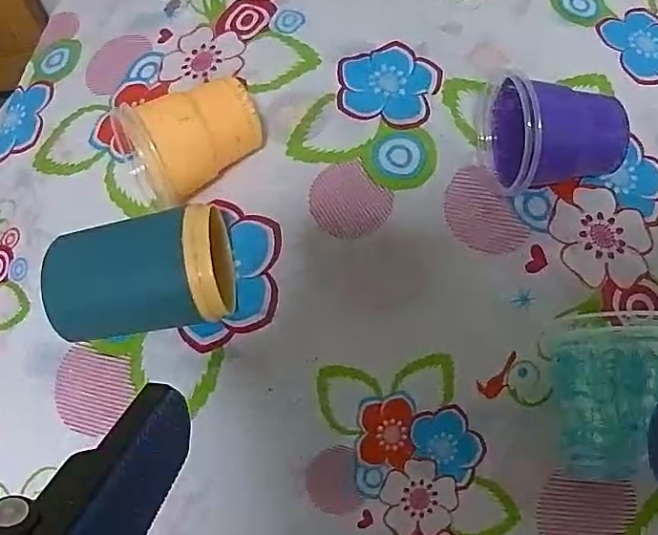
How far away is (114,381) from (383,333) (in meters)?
0.17

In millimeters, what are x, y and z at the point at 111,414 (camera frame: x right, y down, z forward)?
(-133, 89, 330)

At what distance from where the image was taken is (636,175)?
36.0 centimetres

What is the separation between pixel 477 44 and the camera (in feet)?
1.38

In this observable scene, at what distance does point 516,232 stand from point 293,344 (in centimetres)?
15.2

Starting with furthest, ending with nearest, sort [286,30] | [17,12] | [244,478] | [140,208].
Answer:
[17,12] → [286,30] → [140,208] → [244,478]

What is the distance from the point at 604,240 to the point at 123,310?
11.52 inches

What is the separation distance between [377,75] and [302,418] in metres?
0.25

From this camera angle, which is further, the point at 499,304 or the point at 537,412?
the point at 499,304

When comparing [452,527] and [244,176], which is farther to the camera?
[244,176]

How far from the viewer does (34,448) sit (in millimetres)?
323

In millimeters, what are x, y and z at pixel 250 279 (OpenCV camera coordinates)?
(-48, 8, 357)

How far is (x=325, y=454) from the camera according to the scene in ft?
1.02

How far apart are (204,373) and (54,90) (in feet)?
0.93

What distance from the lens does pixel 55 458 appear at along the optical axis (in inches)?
12.60

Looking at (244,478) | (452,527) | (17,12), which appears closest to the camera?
(452,527)

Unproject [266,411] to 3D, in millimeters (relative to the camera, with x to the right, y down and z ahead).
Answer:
(-36, 81, 323)

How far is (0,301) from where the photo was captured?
366mm

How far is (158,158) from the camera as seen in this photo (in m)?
0.33

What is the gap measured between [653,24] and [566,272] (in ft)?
0.87

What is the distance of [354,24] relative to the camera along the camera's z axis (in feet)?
1.44

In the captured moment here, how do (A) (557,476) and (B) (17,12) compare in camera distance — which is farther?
(B) (17,12)

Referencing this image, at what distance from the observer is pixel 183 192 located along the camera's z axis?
1.158ft
